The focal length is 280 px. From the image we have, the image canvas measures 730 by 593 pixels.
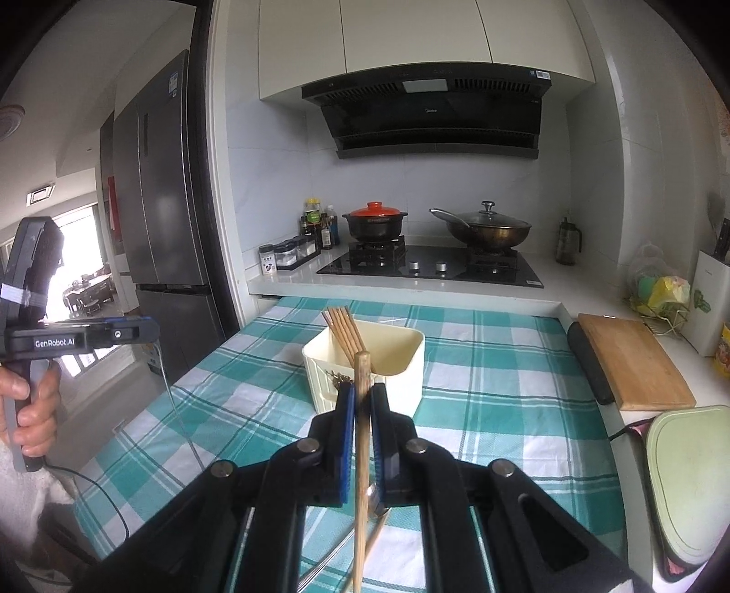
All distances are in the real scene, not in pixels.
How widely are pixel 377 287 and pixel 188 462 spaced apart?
25.65 inches

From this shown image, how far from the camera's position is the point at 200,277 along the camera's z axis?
0.983 meters

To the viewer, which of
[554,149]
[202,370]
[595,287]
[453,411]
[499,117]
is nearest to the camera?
[453,411]

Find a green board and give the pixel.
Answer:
(688, 478)

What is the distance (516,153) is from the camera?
0.877m

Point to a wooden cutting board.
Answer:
(634, 360)

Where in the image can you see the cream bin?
(388, 378)

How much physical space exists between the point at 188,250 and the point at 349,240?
0.778 m

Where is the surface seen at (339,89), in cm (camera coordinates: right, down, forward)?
(-7.5, -80.3, 75.5)

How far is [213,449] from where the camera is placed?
1.240 feet

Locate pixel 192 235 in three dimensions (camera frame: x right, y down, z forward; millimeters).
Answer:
(-644, -307, 907)

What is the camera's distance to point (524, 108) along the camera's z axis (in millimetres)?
693

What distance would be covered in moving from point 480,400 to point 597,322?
355mm

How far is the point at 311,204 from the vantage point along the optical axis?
49.73 inches

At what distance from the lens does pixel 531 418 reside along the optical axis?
1.250 ft

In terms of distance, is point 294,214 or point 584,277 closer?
point 584,277

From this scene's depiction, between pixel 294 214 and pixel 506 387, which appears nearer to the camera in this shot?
pixel 506 387

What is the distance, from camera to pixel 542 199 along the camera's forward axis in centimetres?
97.3

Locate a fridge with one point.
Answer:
[159,205]

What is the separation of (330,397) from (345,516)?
18.1cm

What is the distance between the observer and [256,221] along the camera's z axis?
98.6 centimetres
